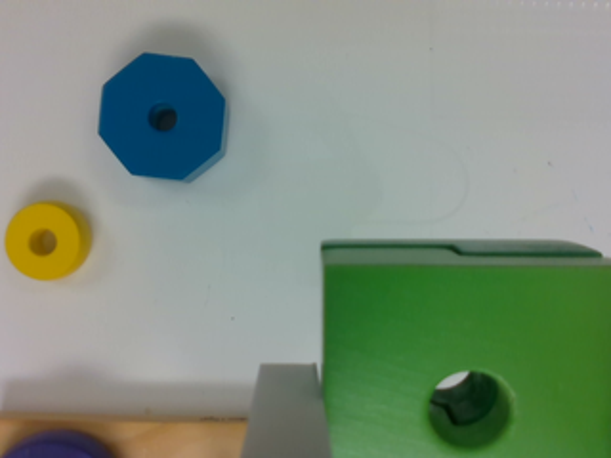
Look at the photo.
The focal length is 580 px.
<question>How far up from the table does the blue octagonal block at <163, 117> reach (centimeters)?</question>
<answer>2.8 cm</answer>
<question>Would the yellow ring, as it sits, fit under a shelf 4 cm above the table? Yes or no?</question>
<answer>yes</answer>
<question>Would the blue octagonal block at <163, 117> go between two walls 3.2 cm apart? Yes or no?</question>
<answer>no</answer>
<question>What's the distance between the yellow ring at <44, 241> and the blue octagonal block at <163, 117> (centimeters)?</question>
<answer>10.5 cm</answer>
